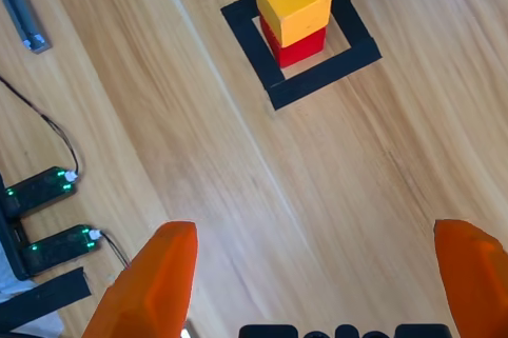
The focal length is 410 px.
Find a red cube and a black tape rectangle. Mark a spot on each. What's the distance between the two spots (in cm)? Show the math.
Red cube: pixel (306, 47), depth ≈ 32.9 cm
Black tape rectangle: pixel (66, 287), depth ≈ 33.5 cm
Offset across the image ≈ 27.5 cm
Depth offset = 33.5 - 32.9 = 0.6 cm
Straight-line distance = sqrt(offset across the image^2 + depth offset^2) = sqrt(27.5^2 + 0.6^2) = 27.5 cm
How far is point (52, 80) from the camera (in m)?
0.347
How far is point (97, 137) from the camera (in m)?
0.344
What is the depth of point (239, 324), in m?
0.335
